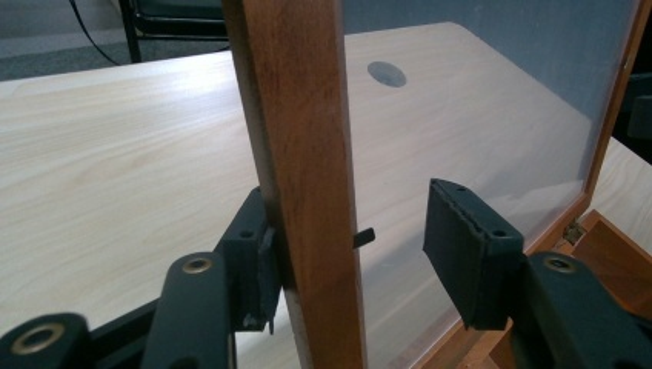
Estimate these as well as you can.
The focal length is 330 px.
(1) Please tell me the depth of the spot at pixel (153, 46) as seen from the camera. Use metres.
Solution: 1.124 m
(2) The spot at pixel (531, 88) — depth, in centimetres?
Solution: 15.8 cm
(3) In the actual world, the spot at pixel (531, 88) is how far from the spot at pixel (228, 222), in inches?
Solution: 7.6 in
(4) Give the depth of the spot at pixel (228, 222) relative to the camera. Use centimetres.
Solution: 22.8 cm
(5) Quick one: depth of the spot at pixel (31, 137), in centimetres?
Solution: 22.8 cm
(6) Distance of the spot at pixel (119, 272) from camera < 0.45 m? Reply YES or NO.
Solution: YES
